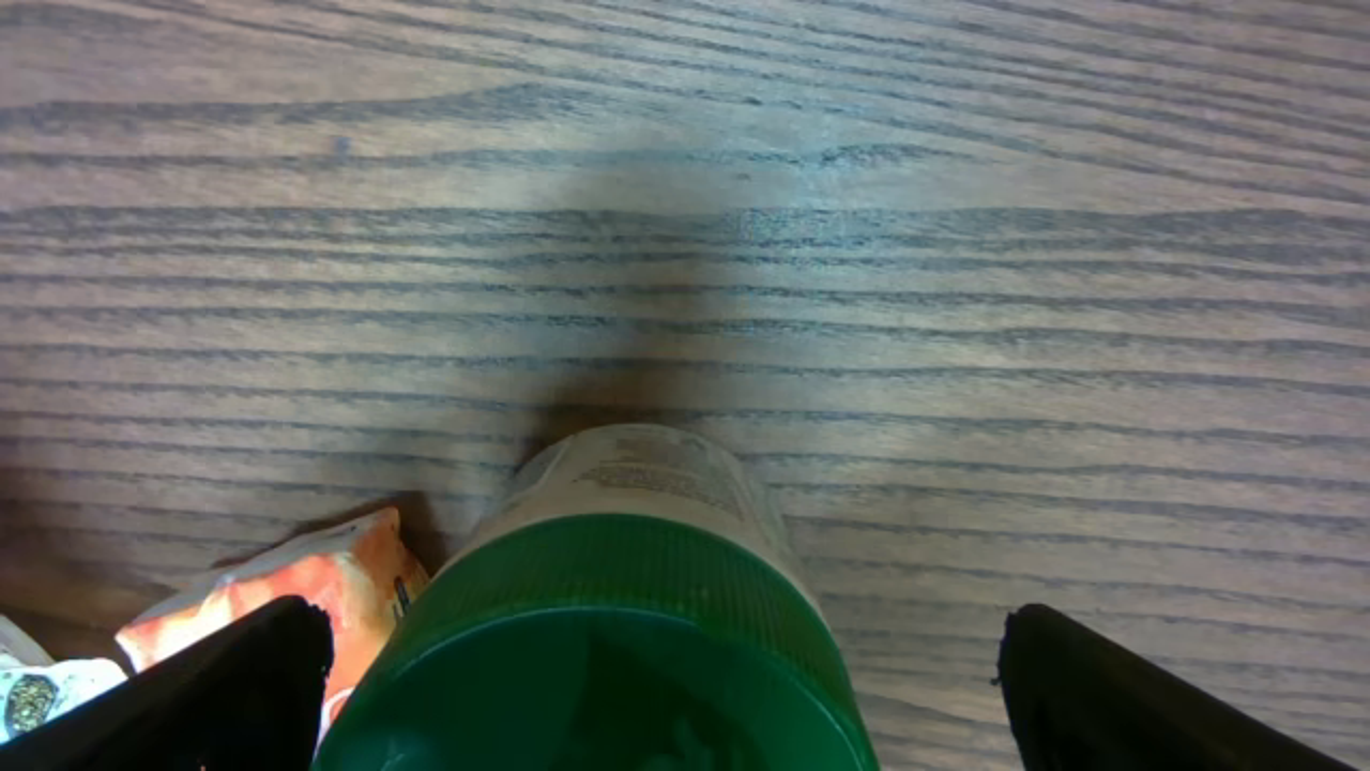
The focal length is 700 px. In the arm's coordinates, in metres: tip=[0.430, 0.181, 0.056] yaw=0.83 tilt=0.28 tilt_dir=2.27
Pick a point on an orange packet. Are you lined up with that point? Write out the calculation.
Orange packet: pixel (345, 566)
Where the gripper would land: (677, 637)
Gap right in the picture ≈ -0.061 m
Gap up in the picture ≈ -0.004 m
Picture right, in the arm's axes = (cos(yaw), sin(yaw)) = (cos(0.83), sin(0.83)) = (0.675, 0.738)
Picture up, in the arm's axes = (-sin(yaw), cos(yaw)) = (-0.738, 0.675)
Move = gap right × picture right + gap up × picture up = -0.061 × (0.675, 0.738) + (-0.004) × (-0.738, 0.675) = (-0.038, -0.048) m
Target = tip + move = (0.430, 0.181) + (-0.038, -0.048) = (0.392, 0.133) m
Distance to move = √((-0.038)² + (-0.048)²) = 0.061 m
Lined up (within 0.02 m)? 0.061 ≥ 0.02, so no
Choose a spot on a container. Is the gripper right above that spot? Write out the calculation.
Container: pixel (611, 643)
Where the gripper would land: (677, 637)
Gap right in the picture ≈ -0.007 m
Gap up in the picture ≈ 0.014 m
Picture right, in the arm's axes = (cos(yaw), sin(yaw)) = (cos(0.83), sin(0.83)) = (0.675, 0.738)
Picture up, in the arm's axes = (-sin(yaw), cos(yaw)) = (-0.738, 0.675)
Move = gap right × picture right + gap up × picture up = -0.007 × (0.675, 0.738) + 0.014 × (-0.738, 0.675) = (-0.015, 0.004) m
Target = tip + move = (0.430, 0.181) + (-0.015, 0.004) = (0.415, 0.185) m
Distance to move = √((-0.015)² + 0.004²) = 0.016 m
Lined up (within 0.02 m)? 0.016 < 0.02, so yes
